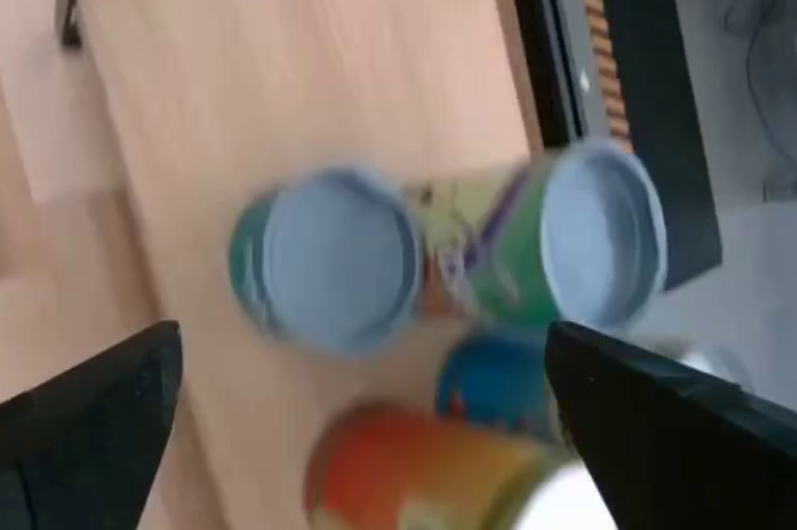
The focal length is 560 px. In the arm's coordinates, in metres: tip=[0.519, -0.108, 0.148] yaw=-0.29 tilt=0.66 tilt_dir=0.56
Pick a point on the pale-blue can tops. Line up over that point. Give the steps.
Pale-blue can tops: pixel (325, 260)
Going straight down, the gripper lands at: (217, 324)
Error right in the image: about 0.031 m
Error up in the image: about 0.023 m
Image right, in the arm's axes = (cos(yaw), sin(yaw)) = (cos(-0.29), sin(-0.29)) = (0.958, -0.286)
Image up, in the arm's axes = (-sin(yaw), cos(yaw)) = (0.286, 0.958)
Move = error right * image right + error up * image up = 0.031 * (0.958, -0.286) + 0.023 * (0.286, 0.958) = (0.036, 0.013) m
Target = tip + move = (0.519, -0.108) + (0.036, 0.013) = (0.555, -0.095) m
Distance to move = sqrt(0.036^2 + 0.013^2) = 0.038 m
Lined up before the move (within 0.02 m)? 0.038 >= 0.02, so no
